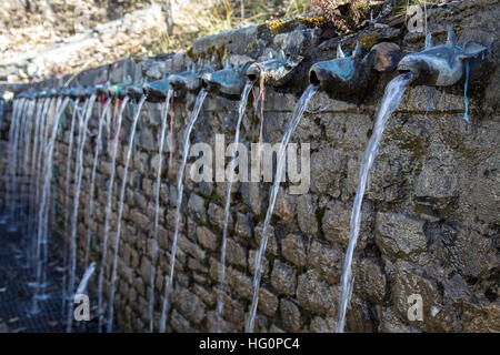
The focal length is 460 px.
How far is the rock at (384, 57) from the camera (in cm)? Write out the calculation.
Edge pixels: (370, 50), (401, 50)
Real size ≈ 12.1 cm
Apparent size = 401 − 370 = 31 px
Depth = focal length × real size / apparent size = 460 × 12.1 / 31 = 179.5 cm
